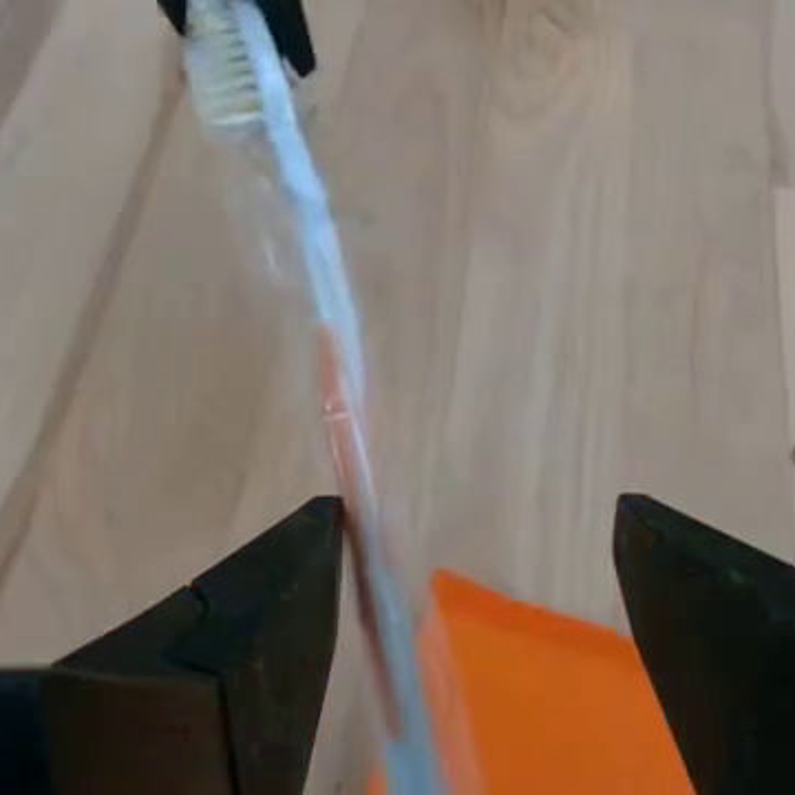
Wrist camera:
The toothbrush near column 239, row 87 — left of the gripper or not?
Yes.
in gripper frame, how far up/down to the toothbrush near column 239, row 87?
Up by 0.063 m.
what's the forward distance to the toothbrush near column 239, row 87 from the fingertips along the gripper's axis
About 0.031 m.
